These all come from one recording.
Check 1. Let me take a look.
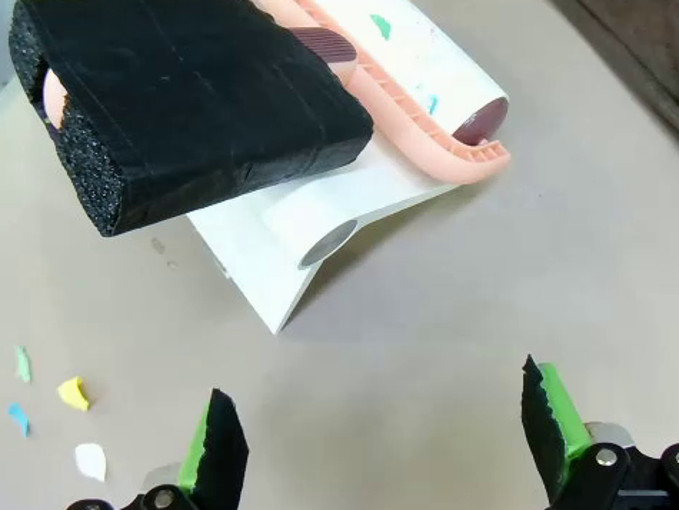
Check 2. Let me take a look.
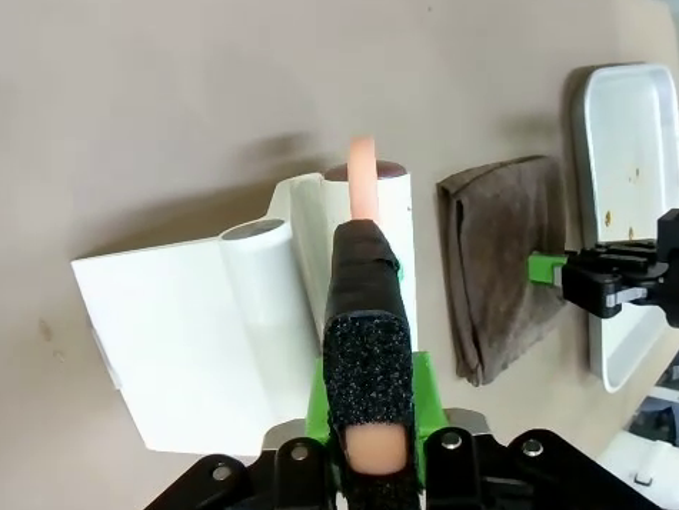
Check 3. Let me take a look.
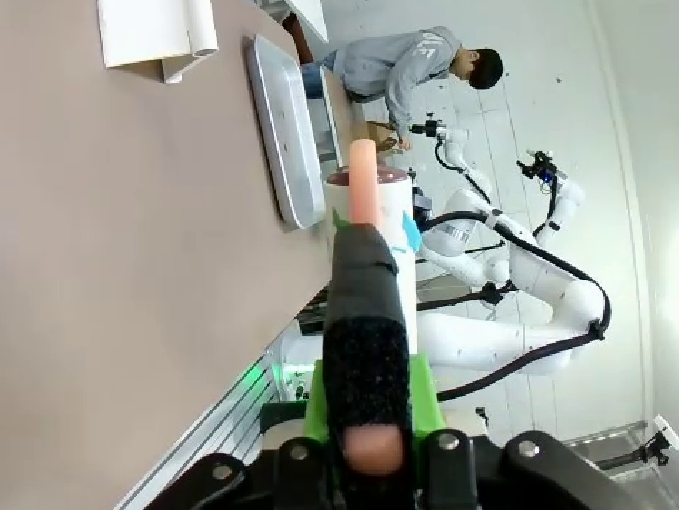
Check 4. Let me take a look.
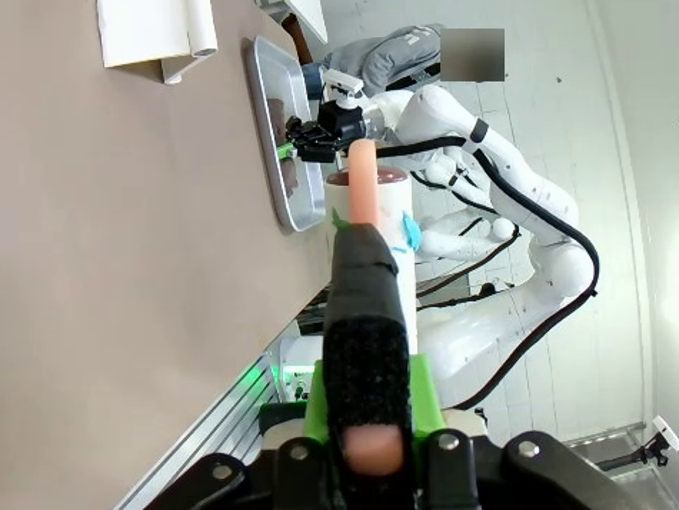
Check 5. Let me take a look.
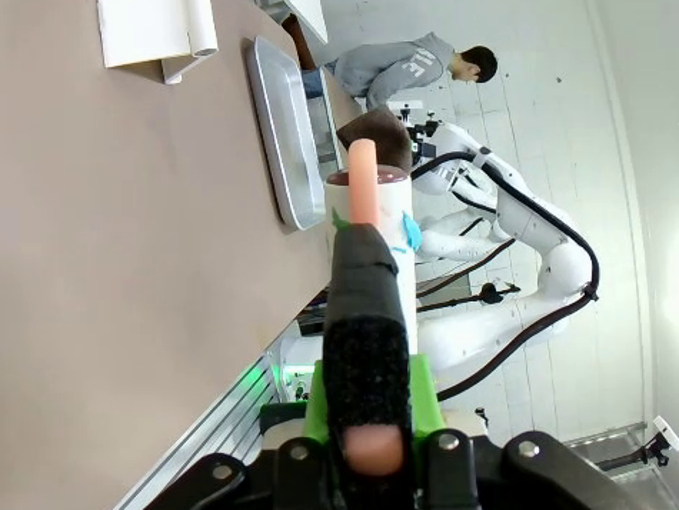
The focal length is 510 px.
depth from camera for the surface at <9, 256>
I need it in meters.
0.292 m
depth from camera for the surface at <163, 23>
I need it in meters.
0.448 m
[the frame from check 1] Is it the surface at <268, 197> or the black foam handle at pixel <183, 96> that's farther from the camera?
the surface at <268, 197>
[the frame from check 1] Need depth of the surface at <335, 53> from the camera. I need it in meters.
0.169 m
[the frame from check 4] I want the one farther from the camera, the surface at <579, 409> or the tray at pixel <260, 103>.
the surface at <579, 409>
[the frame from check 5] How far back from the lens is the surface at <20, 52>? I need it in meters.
0.315 m
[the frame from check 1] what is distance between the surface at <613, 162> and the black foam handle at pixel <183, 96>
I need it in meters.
0.203 m
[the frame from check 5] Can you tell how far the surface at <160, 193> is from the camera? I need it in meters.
0.506 m
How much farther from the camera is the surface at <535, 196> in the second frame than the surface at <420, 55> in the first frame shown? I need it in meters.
0.232 m
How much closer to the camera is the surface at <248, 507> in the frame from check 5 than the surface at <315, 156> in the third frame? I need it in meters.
1.117 m
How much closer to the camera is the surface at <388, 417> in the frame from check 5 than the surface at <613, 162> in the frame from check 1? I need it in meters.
0.119 m
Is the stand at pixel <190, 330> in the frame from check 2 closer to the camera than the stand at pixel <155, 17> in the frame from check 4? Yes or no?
yes
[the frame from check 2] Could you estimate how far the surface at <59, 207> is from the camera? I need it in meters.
0.207 m
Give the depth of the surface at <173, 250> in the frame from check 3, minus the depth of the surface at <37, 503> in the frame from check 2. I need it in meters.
0.311 m
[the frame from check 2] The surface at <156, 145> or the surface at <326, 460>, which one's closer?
the surface at <326, 460>
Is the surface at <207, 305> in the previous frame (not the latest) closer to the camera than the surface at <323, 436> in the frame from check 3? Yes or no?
no
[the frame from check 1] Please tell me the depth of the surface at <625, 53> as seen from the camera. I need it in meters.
0.225 m
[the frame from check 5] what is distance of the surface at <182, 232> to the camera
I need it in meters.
0.539 m
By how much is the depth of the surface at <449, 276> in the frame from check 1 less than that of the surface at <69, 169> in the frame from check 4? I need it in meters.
0.133 m
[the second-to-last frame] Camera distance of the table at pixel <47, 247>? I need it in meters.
0.331 m
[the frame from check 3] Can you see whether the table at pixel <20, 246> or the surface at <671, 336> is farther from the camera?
the surface at <671, 336>
